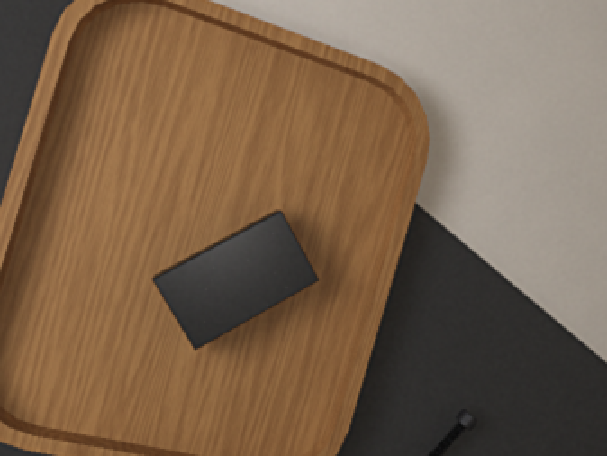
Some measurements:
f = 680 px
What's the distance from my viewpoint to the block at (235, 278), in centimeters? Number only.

36.6

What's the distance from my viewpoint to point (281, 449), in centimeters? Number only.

39.7

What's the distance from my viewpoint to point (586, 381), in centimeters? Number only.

42.7

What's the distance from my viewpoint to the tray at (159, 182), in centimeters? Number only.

38.1

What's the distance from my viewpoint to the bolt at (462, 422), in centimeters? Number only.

40.4

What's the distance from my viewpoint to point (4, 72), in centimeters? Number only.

37.2

